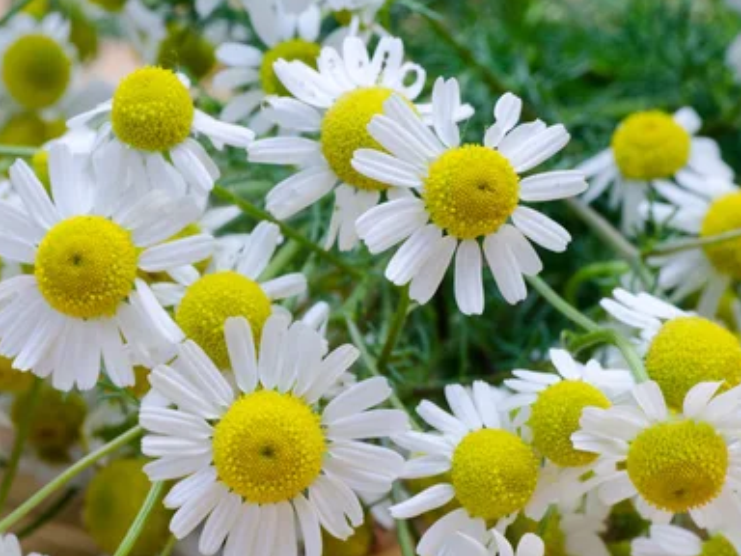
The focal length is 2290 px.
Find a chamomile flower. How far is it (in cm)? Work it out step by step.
Location: (267, 444)
Opposite edges: (141, 416), (398, 472)
Apparent size = sqrt((398 - 141)**2 + (472 - 416)**2) = 263 px
Actual size ~ 2.0 cm
Depth = focal length * actual size / apparent size = 2290 * 2.0 / 263 = 17.4 cm
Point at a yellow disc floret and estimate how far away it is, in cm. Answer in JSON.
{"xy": [269, 446], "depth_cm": 17.6}
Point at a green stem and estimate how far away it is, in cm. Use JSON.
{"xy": [22, 508], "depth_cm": 18.1}
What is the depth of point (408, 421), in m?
0.177
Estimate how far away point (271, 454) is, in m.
0.176
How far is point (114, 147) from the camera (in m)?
0.184
